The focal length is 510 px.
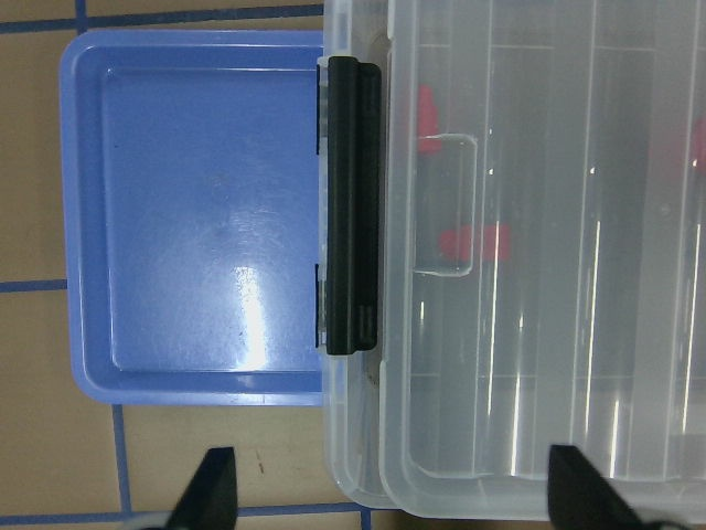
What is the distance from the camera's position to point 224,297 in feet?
1.599

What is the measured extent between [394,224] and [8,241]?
1.293ft

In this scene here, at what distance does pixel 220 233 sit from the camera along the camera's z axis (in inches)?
18.97

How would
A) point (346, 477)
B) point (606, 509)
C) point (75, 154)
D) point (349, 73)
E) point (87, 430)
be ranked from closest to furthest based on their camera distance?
1. point (606, 509)
2. point (349, 73)
3. point (346, 477)
4. point (75, 154)
5. point (87, 430)

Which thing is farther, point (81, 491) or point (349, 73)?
point (81, 491)

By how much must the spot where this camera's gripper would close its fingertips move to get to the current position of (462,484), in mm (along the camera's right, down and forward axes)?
(59, 89, 181)

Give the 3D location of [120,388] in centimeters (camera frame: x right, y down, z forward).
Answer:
(-22.1, 11.6, 47.7)

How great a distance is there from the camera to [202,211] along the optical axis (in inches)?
18.90

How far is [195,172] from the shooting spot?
477 mm

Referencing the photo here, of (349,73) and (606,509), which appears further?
(349,73)

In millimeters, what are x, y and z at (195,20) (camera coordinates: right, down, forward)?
(-150, -226, 471)

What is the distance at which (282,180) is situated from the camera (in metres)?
0.477

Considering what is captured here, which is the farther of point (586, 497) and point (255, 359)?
point (255, 359)

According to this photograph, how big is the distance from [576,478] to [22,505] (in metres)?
0.581

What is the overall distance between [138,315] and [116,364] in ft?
0.178

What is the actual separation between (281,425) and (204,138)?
0.284m

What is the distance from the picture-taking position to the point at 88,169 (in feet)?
1.533

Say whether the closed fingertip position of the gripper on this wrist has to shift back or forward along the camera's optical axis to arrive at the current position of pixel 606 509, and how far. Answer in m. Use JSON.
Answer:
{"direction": "back", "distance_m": 0.048}

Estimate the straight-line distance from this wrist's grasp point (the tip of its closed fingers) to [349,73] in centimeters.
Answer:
22.4

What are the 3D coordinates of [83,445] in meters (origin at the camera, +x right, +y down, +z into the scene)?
(-0.272, 0.180, 0.505)

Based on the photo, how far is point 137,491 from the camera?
509 mm

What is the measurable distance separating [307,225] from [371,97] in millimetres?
189

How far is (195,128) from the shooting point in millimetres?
474

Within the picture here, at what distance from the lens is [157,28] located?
1.548 feet

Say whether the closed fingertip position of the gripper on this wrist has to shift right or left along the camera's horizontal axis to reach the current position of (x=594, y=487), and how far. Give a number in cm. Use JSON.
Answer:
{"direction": "right", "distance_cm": 4.4}

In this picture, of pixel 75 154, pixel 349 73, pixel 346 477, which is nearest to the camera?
pixel 349 73

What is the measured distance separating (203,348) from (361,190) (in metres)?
0.265
